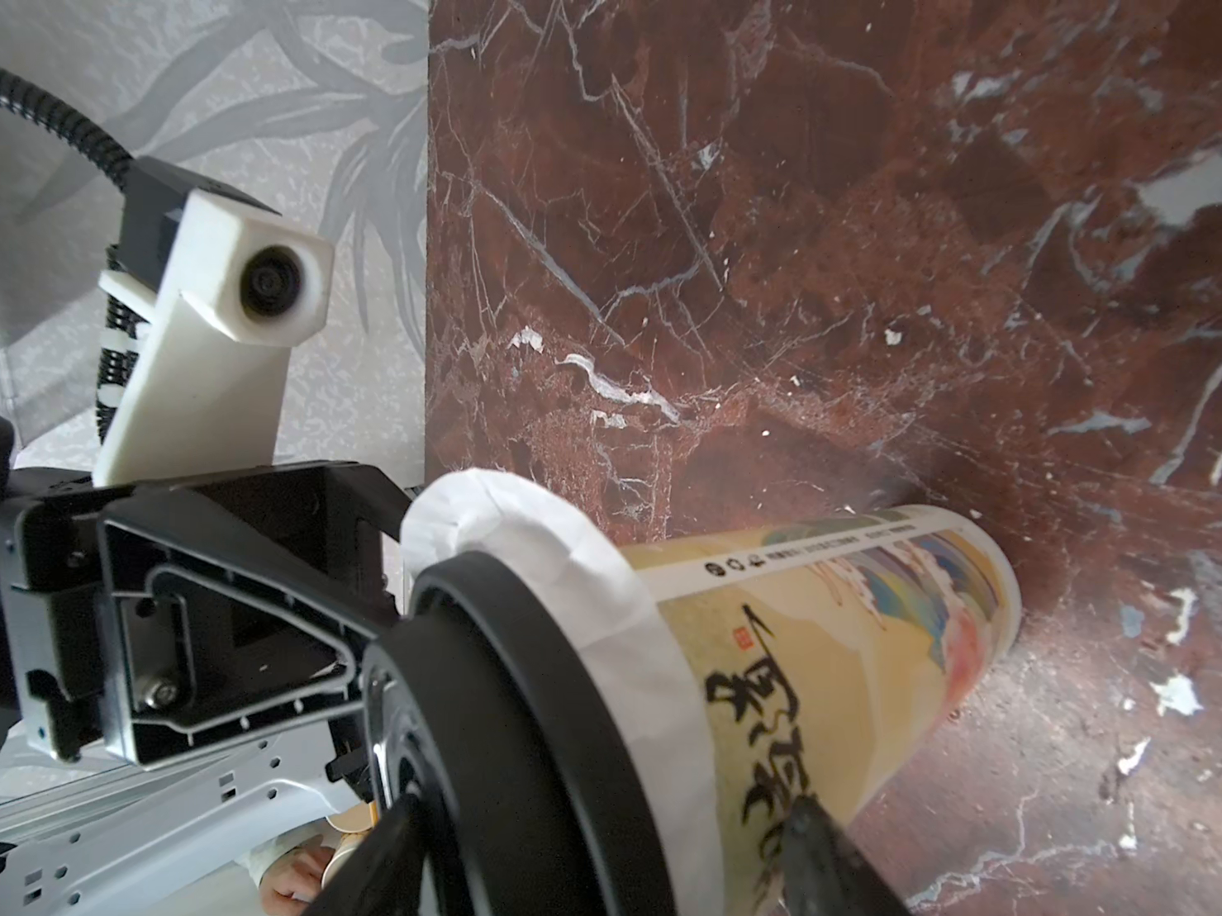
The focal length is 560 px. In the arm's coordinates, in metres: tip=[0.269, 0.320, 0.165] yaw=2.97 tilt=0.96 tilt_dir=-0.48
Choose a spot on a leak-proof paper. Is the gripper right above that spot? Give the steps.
Leak-proof paper: at (513, 533)
Where the gripper would land: (988, 599)
Gap right in the picture ≈ -0.018 m
Gap up in the picture ≈ 0.044 m
Picture right, in the arm's axes = (cos(yaw), sin(yaw)) = (cos(2.97), sin(2.97)) = (-0.985, 0.171)
Picture up, in the arm's axes = (-sin(yaw), cos(yaw)) = (-0.171, -0.985)
Move = gap right · picture right + gap up · picture up = -0.018 · (-0.985, 0.171) + 0.044 · (-0.171, -0.985) = (0.010, -0.046) m
Target = tip + move = (0.269, 0.320) + (0.010, -0.046) = (0.279, 0.274) m
Length of the move = √(0.010² + (-0.046)²) = 0.047 m
Lined up (within 0.02 m)? 0.047 ≥ 0.02, so no
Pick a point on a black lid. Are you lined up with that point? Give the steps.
Black lid: at (539, 730)
Where the gripper would land: (988, 599)
Gap right in the picture ≈ 0.003 m
Gap up in the picture ≈ 0.023 m (measured in the arm's xy plane; from this camera angle, the point appears below the landing spot)
Picture right, in the arm's axes = (cos(yaw), sin(yaw)) = (cos(2.97), sin(2.97)) = (-0.985, 0.171)
Picture up, in the arm's axes = (-sin(yaw), cos(yaw)) = (-0.171, -0.985)
Move = gap right · picture right + gap up · picture up = 0.003 · (-0.985, 0.171) + 0.023 · (-0.171, -0.985) = (-0.007, -0.022) m
Target = tip + move = (0.269, 0.320) + (-0.007, -0.022) = (0.262, 0.298) m
Length of the move = √((-0.007)² + (-0.022)²) = 0.023 m
Lined up (within 0.02 m)? 0.023 ≥ 0.02, so no
